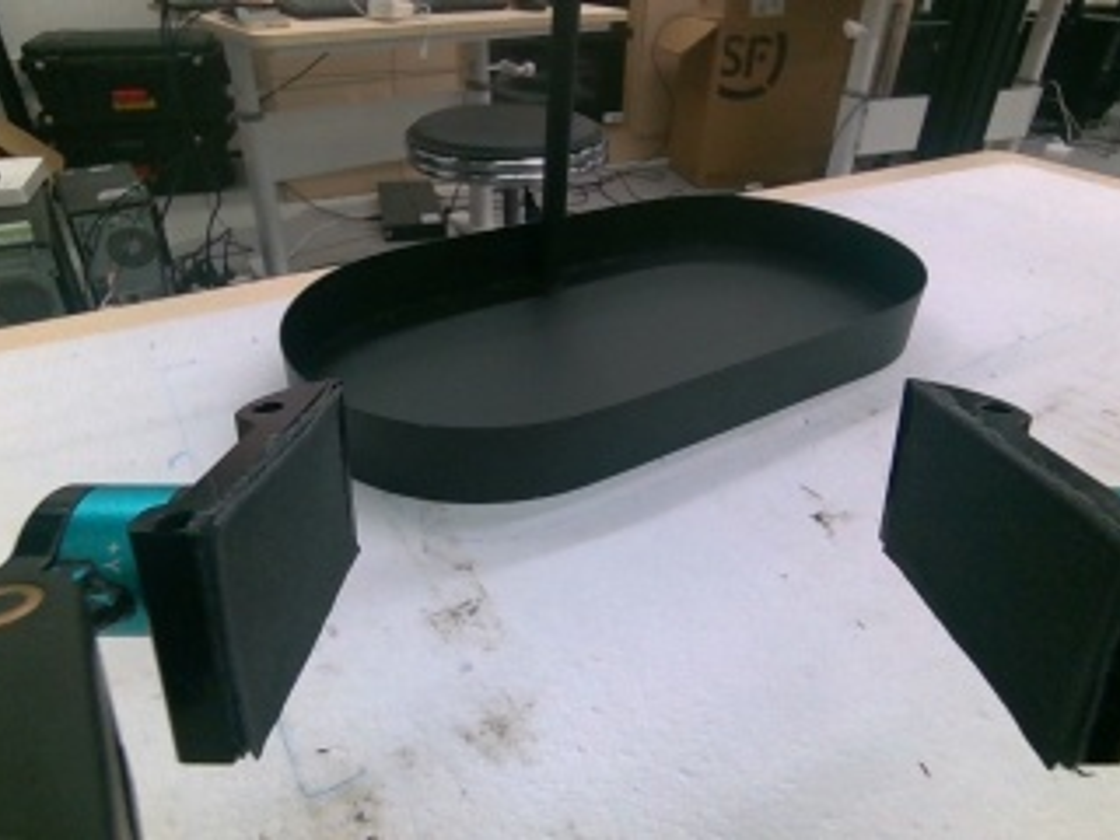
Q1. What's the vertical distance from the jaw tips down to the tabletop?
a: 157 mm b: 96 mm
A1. b

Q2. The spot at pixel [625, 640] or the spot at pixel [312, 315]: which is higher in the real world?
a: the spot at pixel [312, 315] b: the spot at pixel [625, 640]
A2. a

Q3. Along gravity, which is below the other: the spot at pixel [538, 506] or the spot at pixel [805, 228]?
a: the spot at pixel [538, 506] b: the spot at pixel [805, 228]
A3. a

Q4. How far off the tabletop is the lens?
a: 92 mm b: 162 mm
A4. b

